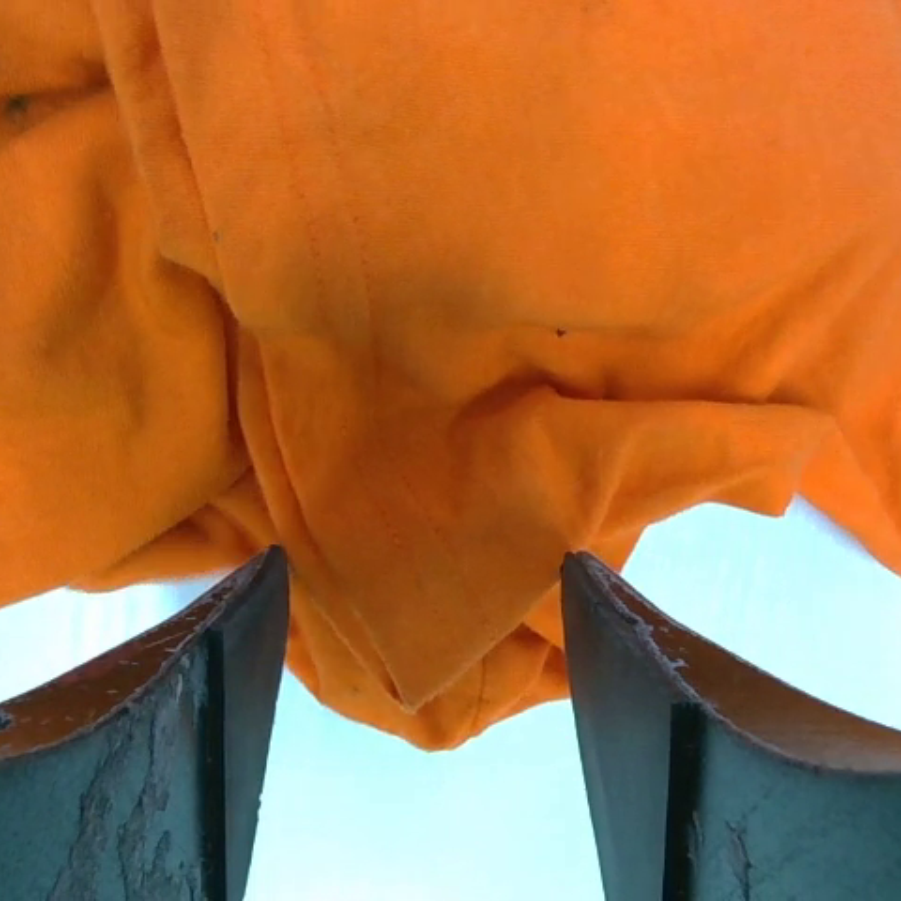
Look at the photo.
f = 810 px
Q: Left/right offset of the orange t-shirt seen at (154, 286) with respect to the end effector?
A. 4.9 centimetres left
B. 4.9 centimetres right
A: A. 4.9 centimetres left
Q: The orange t-shirt — how far ahead of the fingertips along the approach axis?
A. 3.8 centimetres
B. 16.0 centimetres
C. 1.8 centimetres
D. 7.8 centimetres
A: A. 3.8 centimetres
